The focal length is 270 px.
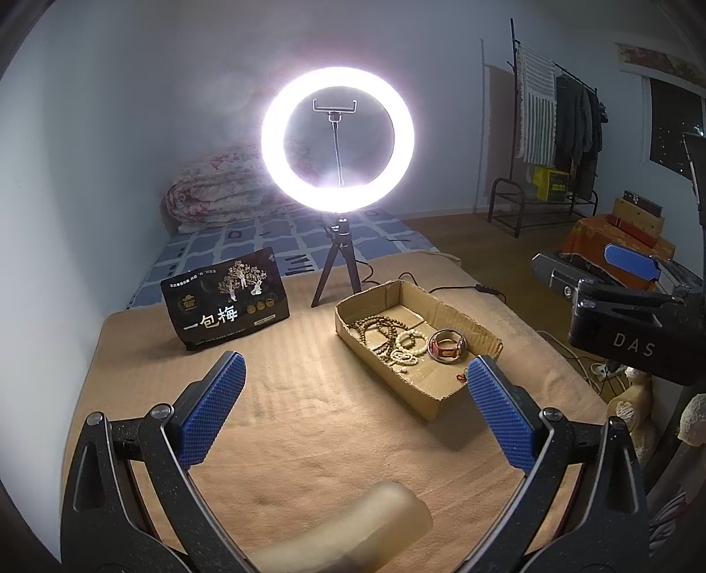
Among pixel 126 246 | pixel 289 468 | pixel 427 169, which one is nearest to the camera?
pixel 289 468

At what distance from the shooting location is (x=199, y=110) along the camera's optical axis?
3.704 ft

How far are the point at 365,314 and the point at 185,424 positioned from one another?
0.483 metres

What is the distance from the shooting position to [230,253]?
0.864m

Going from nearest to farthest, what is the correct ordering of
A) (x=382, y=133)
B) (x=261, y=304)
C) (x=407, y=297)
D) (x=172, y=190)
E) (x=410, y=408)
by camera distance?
(x=410, y=408) → (x=382, y=133) → (x=261, y=304) → (x=407, y=297) → (x=172, y=190)

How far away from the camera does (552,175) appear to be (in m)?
1.651

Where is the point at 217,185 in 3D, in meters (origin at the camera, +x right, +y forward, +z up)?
(-0.591, 1.028, 0.401)

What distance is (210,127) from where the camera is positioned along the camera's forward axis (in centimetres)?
120.5

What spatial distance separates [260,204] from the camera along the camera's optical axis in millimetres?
1150

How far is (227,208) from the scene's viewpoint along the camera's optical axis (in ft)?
3.571

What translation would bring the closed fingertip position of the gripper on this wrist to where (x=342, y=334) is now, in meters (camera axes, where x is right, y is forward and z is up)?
(-0.020, 0.346, -0.067)

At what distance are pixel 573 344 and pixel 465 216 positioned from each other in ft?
7.399

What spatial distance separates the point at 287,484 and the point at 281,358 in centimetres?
23.5

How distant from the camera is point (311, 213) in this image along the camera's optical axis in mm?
1189

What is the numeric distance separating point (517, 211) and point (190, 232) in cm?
259.5

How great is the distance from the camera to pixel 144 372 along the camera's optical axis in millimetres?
400

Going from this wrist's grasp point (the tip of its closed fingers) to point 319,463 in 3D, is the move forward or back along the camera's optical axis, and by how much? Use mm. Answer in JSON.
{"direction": "forward", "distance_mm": 164}

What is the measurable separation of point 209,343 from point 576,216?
11.138 ft

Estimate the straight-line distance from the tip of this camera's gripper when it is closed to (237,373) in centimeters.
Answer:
5.6

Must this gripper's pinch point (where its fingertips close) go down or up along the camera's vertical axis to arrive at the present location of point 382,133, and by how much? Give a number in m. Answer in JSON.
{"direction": "up", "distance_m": 0.280}

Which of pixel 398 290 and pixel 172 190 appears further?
pixel 172 190

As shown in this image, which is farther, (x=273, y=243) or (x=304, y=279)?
(x=273, y=243)

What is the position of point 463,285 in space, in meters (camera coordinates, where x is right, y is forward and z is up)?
(0.275, 0.644, -0.020)

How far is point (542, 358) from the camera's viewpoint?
1.360 feet

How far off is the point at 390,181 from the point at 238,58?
141.1 cm

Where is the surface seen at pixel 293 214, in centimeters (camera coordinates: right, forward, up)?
(-27.3, 119.1, 28.5)
